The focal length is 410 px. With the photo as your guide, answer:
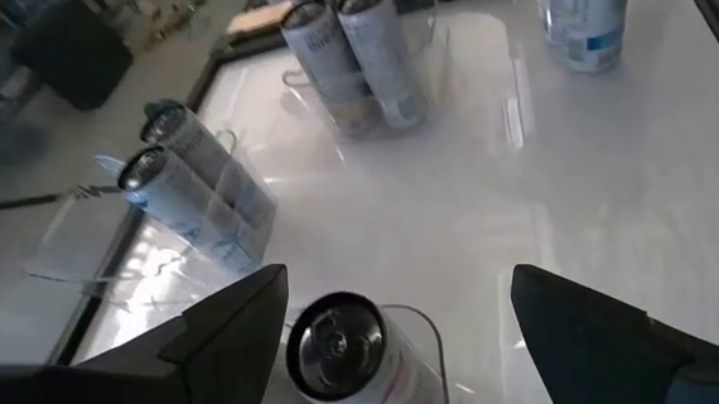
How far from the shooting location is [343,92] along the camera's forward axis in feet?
1.566

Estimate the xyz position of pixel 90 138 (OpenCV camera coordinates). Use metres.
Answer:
(-2.009, -0.474, 3.081)

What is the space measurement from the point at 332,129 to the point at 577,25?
12.00 inches

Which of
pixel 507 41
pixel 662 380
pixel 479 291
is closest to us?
pixel 662 380

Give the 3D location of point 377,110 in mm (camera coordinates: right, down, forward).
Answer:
(22, -112, 503)

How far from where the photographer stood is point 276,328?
97 mm

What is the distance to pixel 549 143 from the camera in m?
0.418

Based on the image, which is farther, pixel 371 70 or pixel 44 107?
pixel 44 107

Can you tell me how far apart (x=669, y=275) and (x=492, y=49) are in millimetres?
350

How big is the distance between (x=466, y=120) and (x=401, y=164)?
0.093 meters

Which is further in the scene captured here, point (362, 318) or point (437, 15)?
point (437, 15)

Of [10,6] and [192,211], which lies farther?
[10,6]

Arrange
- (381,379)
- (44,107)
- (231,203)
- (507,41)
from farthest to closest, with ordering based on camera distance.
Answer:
(44,107), (507,41), (231,203), (381,379)

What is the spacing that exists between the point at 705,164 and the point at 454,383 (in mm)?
287

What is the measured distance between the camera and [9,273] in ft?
7.888

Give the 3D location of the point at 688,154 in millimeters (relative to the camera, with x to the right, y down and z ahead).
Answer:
(293, -42, 356)

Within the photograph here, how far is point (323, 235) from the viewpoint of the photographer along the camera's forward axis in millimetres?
462

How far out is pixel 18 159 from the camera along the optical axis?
3320 millimetres

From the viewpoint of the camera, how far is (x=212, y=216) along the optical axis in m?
0.405

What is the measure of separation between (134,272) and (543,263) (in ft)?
1.653

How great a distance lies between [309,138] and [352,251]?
208 mm

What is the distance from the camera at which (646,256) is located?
0.320 meters

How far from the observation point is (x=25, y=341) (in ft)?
6.526
